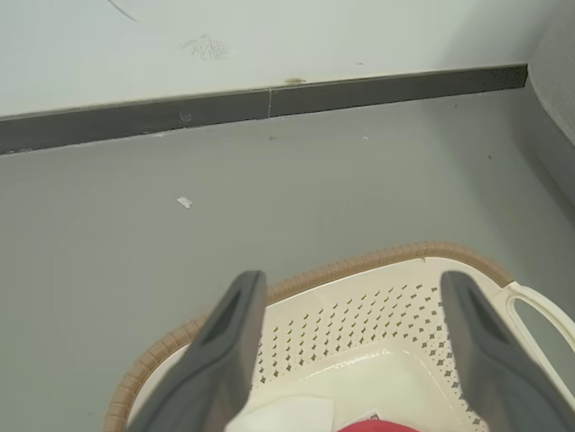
the basket @ [376, 262] depth (from camera) ... 32.1 centimetres
distant one of the surface at [488, 396], the surface at [0, 257] ... The surface at [0, 257]
farther from camera (the surface at [393, 87] vs the surface at [565, 193]) ... The surface at [393, 87]
the surface at [280, 276] depth (from camera) ... 44.2 centimetres
the surface at [208, 215] distance from viewpoint ... 46.8 centimetres
range to the surface at [329, 8] ... 49.6 centimetres
Euclidean the basket @ [376, 262]–the surface at [565, 193] ... 35.7 centimetres
